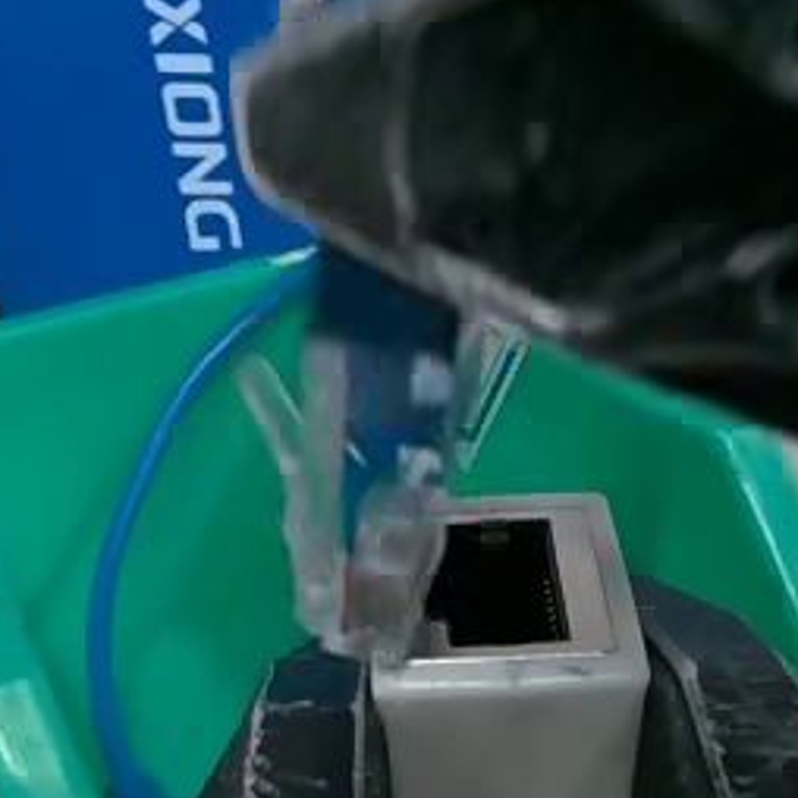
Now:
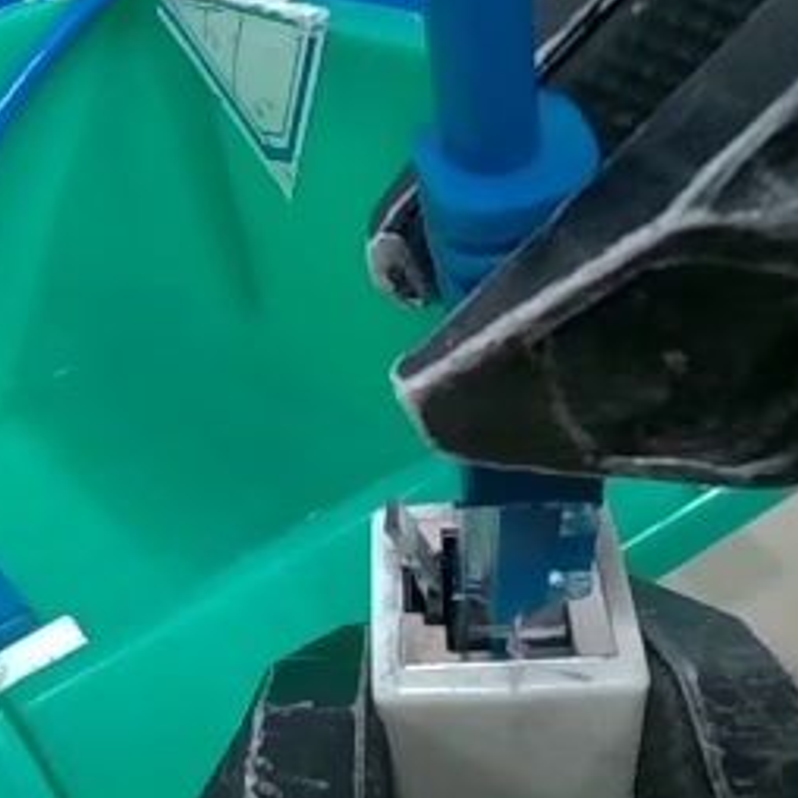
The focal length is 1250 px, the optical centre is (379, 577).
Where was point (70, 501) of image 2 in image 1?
[228, 714]
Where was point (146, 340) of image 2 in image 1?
hidden
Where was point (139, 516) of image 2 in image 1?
hidden
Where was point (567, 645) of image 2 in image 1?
on the gripper
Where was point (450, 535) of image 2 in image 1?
on the gripper
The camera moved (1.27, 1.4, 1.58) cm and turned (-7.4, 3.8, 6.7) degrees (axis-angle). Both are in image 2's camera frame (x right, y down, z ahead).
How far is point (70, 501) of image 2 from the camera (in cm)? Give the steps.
In image 1: (228, 714)
Lens distortion: small
Corrected for the turn = (228, 714) rotated by (7.4, -3.8, -6.7) degrees = (152, 574)
Shift in x = 152 - 70 = 82 px
Pixels from centre = 152 - 379 = -227 px
Depth = (focal length * move right - pixels from centre * move ahead) / shift = (1250 * 1.27 - (-227) * 1.58) / 82 = (1587.5 - (-358.66)) / 82 = 1946.16 / 82 = 23.7 cm
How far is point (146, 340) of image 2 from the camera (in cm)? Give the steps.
In image 1: hidden, so can't triangulate
Estimated depth ~ 26.3 cm
